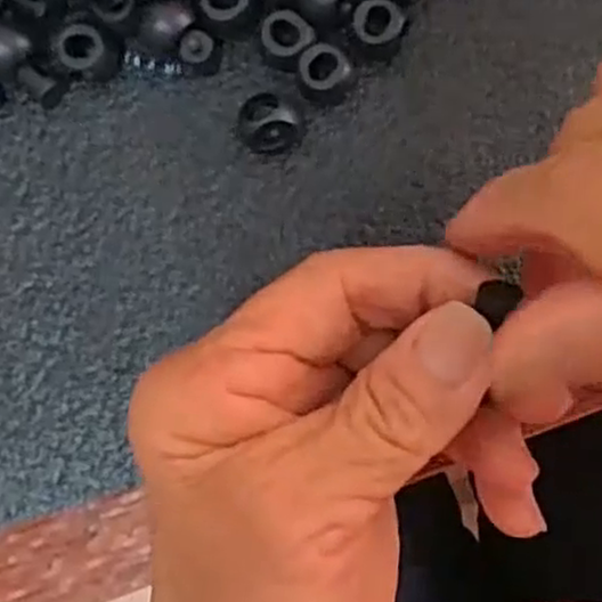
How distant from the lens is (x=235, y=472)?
0.545ft

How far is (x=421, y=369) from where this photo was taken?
17.1 centimetres

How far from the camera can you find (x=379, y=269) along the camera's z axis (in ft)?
0.586

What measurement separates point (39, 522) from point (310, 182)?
0.134 meters

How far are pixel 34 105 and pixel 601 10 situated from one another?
0.174m

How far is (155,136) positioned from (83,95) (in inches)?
0.98

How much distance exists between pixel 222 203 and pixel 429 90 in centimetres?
7.1

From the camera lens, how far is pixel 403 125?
24.7 centimetres

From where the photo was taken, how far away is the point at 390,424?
0.166 m

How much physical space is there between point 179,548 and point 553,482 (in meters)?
0.297

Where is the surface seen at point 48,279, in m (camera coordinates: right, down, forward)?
(-0.076, -0.006, 0.265)

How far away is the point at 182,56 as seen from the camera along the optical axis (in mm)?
248

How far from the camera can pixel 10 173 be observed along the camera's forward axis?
26.6 centimetres

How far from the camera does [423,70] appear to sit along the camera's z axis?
9.68 inches

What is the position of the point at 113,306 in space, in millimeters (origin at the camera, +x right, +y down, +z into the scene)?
(-56, 2, 261)

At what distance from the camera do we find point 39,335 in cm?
26.4

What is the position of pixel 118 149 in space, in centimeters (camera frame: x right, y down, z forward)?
(-5.5, -4.6, 26.3)
